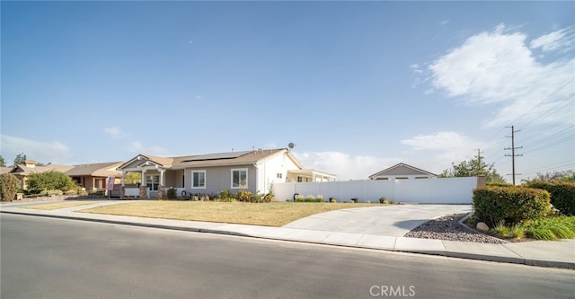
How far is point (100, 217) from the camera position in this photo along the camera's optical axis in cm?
1623

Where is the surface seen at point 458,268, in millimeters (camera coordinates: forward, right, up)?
(6676, 3740, -2611)

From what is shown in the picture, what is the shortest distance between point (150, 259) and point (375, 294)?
17.2ft

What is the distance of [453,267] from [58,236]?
12547mm

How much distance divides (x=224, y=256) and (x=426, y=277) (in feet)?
15.3

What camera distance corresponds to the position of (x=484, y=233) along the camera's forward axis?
998 centimetres

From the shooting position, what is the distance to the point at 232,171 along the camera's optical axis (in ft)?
86.6

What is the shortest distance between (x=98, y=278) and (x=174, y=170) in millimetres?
26944

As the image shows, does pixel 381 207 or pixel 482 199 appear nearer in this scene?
pixel 482 199

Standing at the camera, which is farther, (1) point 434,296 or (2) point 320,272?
(2) point 320,272

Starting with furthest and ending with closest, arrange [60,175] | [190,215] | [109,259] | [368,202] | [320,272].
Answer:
[60,175] > [368,202] > [190,215] > [109,259] > [320,272]

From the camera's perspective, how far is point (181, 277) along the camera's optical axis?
5.95 metres

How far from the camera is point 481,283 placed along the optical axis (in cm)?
572

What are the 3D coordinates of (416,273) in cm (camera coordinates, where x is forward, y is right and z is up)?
(628, 265, -255)

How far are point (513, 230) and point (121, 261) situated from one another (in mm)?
11021

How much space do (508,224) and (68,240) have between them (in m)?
14.6

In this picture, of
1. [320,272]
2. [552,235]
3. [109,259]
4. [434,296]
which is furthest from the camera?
[552,235]

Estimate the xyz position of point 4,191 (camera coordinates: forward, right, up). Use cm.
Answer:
(3022, -2795, -418)

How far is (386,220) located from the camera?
1306 cm

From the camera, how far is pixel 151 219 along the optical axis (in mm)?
14977

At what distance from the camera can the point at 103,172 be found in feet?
148

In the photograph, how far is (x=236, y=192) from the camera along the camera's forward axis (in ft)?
83.9
